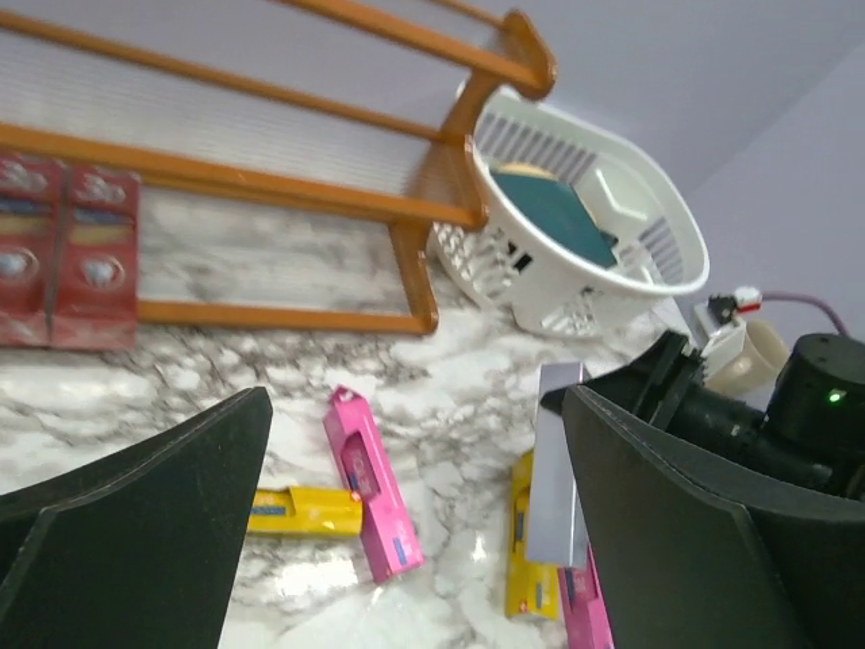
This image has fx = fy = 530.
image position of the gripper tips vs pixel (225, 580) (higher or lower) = Higher
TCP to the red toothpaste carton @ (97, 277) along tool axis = 9 in
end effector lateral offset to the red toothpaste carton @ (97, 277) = Left by 10 in
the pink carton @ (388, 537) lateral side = Left
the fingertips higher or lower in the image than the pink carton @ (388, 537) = Higher
